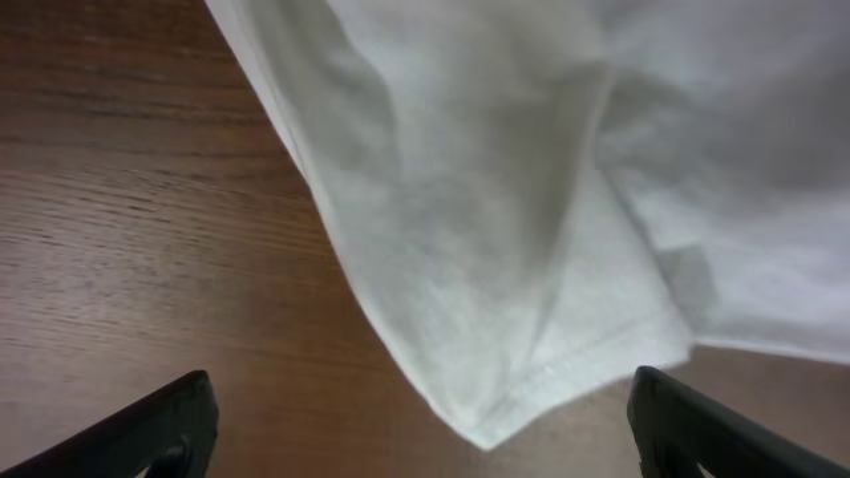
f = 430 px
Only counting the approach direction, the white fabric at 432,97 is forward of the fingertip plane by 5.3 cm.
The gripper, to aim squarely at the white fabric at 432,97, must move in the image up.
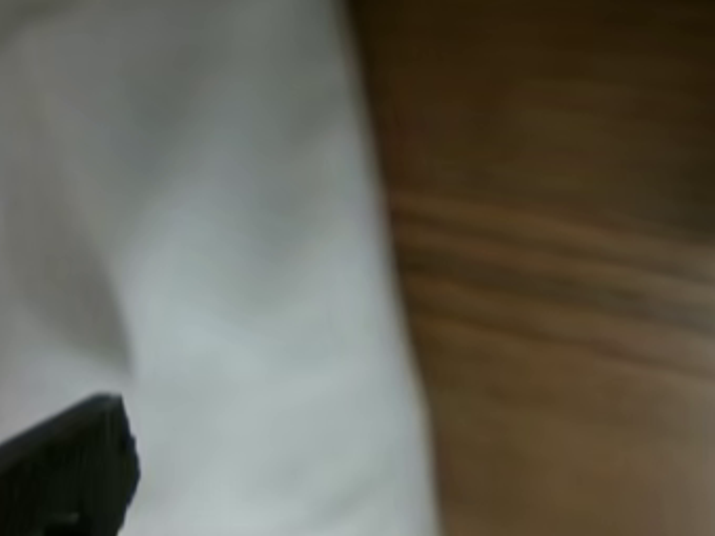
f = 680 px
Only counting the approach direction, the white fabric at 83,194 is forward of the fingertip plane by 7.3 cm.
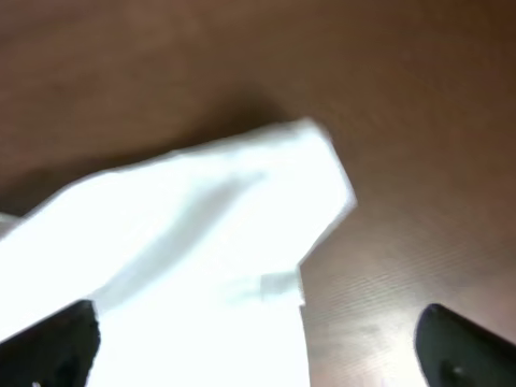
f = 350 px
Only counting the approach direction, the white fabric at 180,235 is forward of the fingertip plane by 15.3 cm.
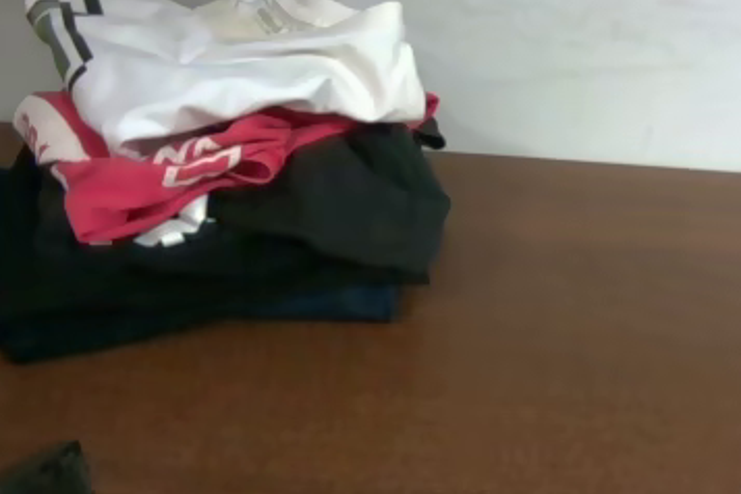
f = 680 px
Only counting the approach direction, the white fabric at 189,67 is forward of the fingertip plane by 30.8 cm.
